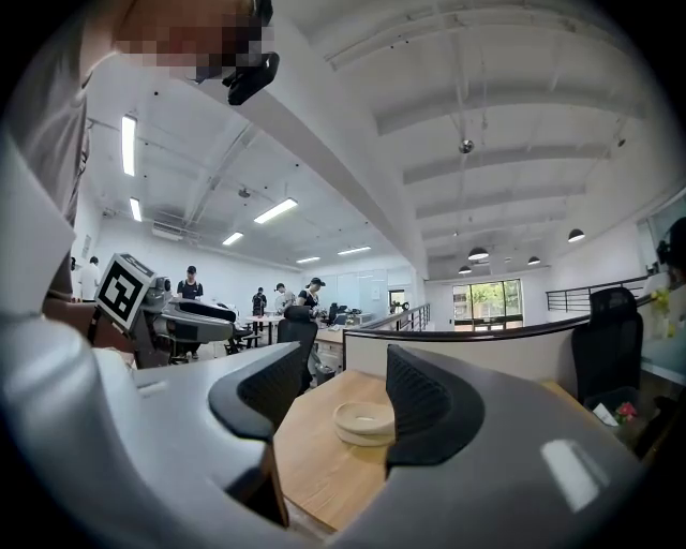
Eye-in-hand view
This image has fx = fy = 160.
[request] Estimate the distance between the camera and the spot at pixel <415, 157>.
(A) 2.54 metres
(B) 1.69 metres
[reply] (A) 2.54 metres
[request] closer to camera: the spot at pixel <244, 149> or the spot at pixel <355, 148>?
(A) the spot at pixel <244, 149>
(B) the spot at pixel <355, 148>
[reply] (B) the spot at pixel <355, 148>
[request] Estimate depth: the spot at pixel <263, 187>.
(A) 3.24 metres
(B) 1.93 metres
[reply] (A) 3.24 metres
[request] Is the spot at pixel <273, 195> at less than 1.5 metres from the camera?
(A) Yes
(B) No
[reply] (B) No
[request] Estimate the distance between the camera and the spot at pixel <327, 361>.
(A) 5.33 metres
(B) 15.73 metres
(C) 9.15 metres
(D) 3.10 metres
[reply] (D) 3.10 metres
[request] Find the distance between the spot at pixel <293, 253> and the camera.
(A) 3.96 metres
(B) 12.81 metres
(C) 7.13 metres
[reply] (C) 7.13 metres
